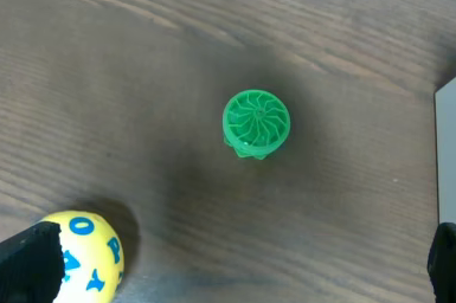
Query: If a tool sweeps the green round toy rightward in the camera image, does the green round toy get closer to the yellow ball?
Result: No
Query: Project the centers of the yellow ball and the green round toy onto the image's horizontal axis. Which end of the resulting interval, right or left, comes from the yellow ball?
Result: Left
